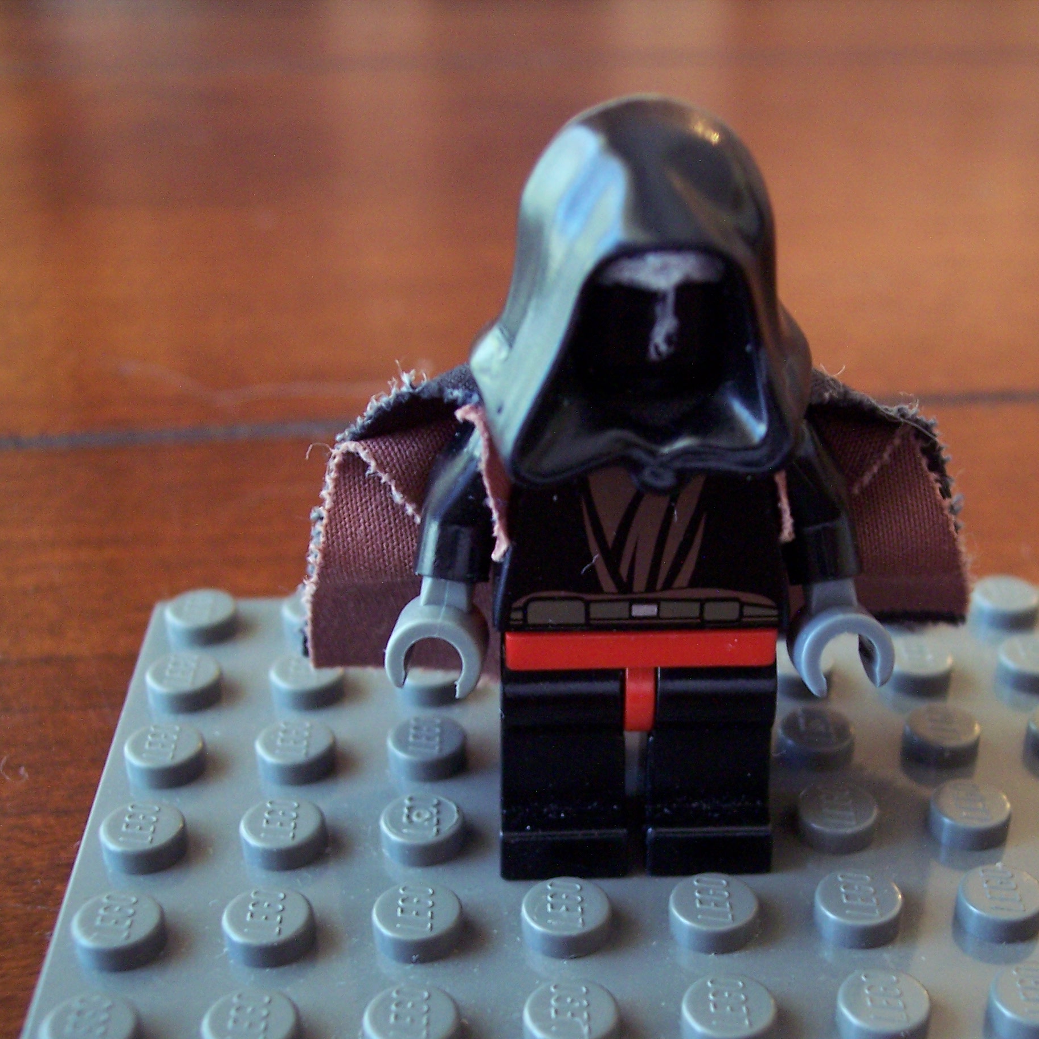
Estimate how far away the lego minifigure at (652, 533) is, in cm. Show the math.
Edge pixels: (652, 95), (652, 876)
Real size ~ 4.2 cm
Apparent size = 876 - 95 = 781 px
Focal length ~ 1830 px
Distance = focal length * real size / apparent size = 1830 * 4.2 / 781 = 9.8 cm
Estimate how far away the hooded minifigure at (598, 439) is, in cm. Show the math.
Edge pixels: (728, 129), (317, 664)
Real size ~ 3.6 cm
Apparent size = sqrt((728 - 317)**2 + (664 - 129)**2) = 675 px
Distance = focal length * real size / apparent size = 1830 * 3.6 / 675 = 9.8 cm
